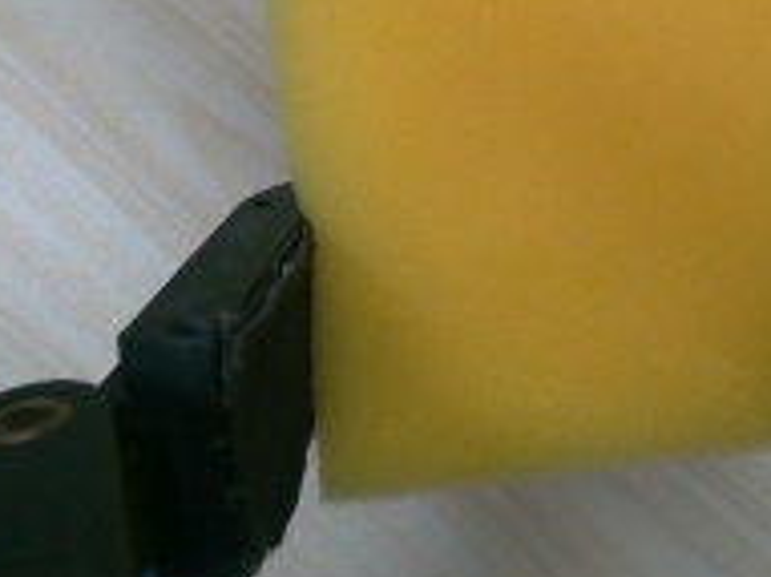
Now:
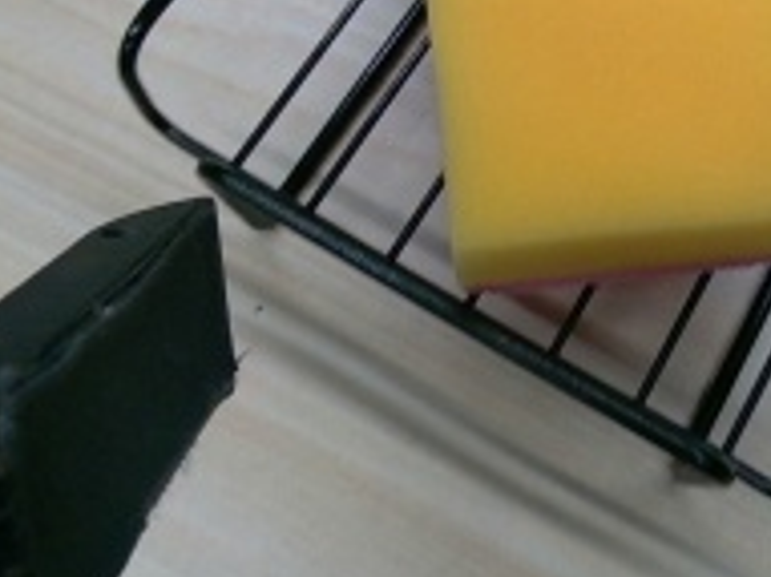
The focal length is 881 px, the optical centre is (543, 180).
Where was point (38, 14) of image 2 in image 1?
out of view
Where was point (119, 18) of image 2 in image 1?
out of view
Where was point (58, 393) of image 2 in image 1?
on the gripper
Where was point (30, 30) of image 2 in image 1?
out of view
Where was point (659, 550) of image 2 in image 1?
out of view
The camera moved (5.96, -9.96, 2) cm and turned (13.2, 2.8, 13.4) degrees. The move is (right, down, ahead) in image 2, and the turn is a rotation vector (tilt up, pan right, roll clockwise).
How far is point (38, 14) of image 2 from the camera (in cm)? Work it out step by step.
In image 1: out of view, so can't triangulate
Estimated depth ~ 21.5 cm
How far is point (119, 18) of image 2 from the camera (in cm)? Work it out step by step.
In image 1: out of view, so can't triangulate
Estimated depth ~ 21.6 cm
